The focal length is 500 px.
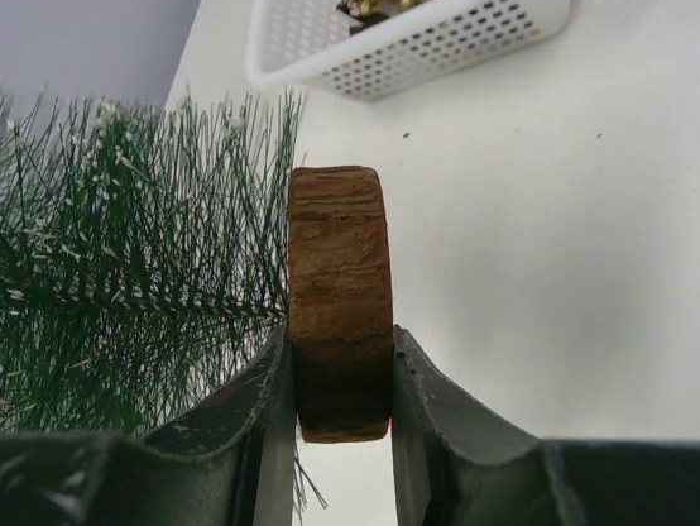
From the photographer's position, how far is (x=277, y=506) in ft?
0.273

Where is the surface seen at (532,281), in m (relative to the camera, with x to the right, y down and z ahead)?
(0.119, 0.012, 0.318)

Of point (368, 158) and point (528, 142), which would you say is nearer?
point (528, 142)

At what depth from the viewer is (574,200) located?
314mm

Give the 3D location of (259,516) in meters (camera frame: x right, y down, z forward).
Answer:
(-0.012, 0.035, 0.067)

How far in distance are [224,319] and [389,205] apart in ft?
0.868

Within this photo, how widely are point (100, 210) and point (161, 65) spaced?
0.726 m

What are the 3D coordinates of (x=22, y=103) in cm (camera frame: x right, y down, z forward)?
(-43.5, -21.2, 66.4)

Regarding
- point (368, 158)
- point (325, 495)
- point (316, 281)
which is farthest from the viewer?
point (368, 158)

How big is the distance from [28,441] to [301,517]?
1.247 feet

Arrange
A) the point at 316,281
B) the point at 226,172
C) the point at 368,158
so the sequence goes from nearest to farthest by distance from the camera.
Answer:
the point at 316,281, the point at 226,172, the point at 368,158

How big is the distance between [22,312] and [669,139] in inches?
13.12

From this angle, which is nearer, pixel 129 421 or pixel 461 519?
pixel 461 519

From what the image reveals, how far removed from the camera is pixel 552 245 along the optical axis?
31.5 cm

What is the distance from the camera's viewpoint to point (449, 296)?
13.91 inches

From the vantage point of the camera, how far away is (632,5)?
323mm

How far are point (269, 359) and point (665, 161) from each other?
11.01 inches

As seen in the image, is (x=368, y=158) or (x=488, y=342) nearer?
(x=488, y=342)

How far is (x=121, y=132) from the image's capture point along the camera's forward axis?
15.7 centimetres

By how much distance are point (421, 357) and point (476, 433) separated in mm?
43

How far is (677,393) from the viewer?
253mm

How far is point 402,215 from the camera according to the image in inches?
15.71

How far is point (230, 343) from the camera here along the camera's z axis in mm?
167
